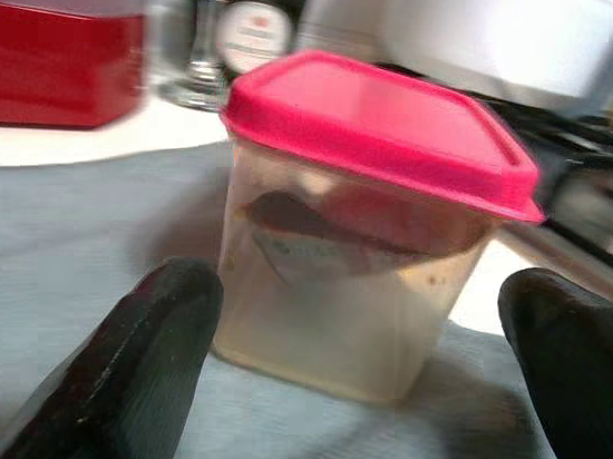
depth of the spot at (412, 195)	8 centimetres.
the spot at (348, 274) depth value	10 centimetres.
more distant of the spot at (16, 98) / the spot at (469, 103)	The spot at (16, 98).
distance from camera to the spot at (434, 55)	34 centimetres.
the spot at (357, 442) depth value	9 centimetres.
